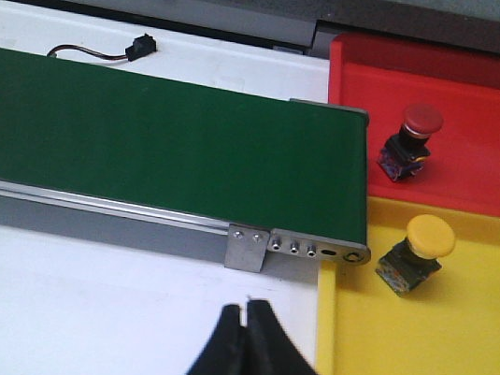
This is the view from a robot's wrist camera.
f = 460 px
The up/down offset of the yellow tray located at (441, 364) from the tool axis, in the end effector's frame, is 17.8 centimetres down.
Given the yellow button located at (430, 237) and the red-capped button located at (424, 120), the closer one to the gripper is the yellow button.
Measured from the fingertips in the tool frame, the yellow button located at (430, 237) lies 14.2 centimetres right, 7.3 centimetres down and 23.3 centimetres forward.
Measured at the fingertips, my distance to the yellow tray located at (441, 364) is 32.1 centimetres.
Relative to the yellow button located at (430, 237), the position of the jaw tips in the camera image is lower.
